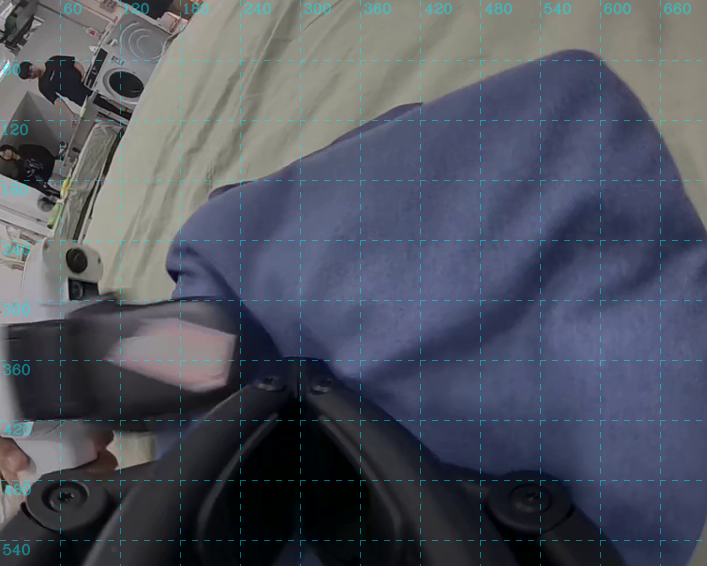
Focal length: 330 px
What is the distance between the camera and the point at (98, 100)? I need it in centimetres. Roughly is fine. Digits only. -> 214
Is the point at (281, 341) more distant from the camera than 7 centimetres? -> yes
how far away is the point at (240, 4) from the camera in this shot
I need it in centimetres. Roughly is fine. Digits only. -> 38
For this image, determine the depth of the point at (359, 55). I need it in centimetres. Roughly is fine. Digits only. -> 16
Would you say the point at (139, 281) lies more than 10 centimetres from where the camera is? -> yes
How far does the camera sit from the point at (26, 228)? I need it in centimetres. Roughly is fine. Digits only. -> 402
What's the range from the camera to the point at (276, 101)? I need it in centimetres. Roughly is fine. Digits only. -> 21
